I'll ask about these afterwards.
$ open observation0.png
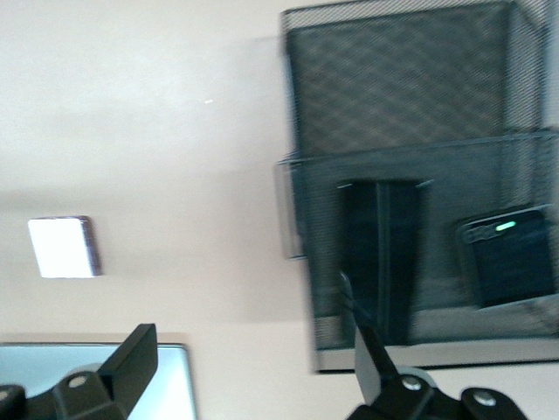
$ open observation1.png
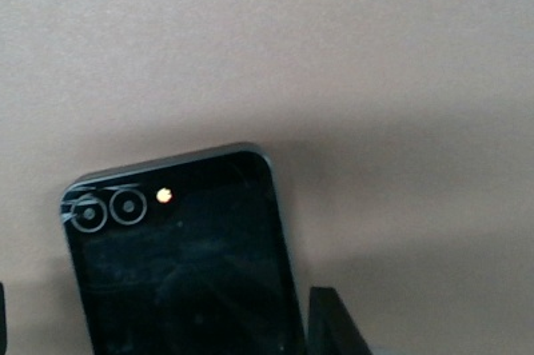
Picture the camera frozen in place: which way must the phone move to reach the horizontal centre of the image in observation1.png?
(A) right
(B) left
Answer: (A)
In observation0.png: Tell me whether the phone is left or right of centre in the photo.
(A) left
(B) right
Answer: (B)
